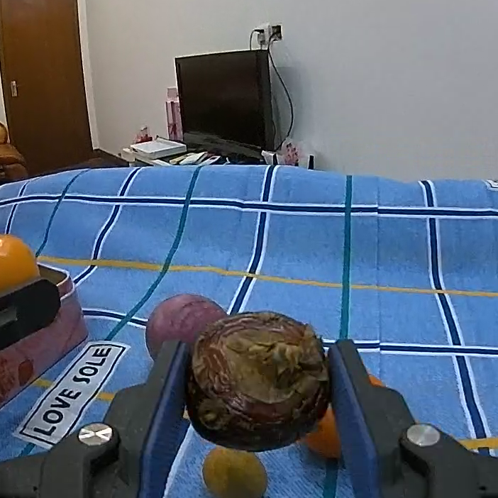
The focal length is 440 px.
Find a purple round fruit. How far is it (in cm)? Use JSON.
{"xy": [183, 319], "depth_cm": 23.4}
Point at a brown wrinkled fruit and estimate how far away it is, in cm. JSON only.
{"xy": [259, 379], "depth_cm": 10.4}
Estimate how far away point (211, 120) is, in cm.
215.3
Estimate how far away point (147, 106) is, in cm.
307.4
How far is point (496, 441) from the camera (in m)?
0.179
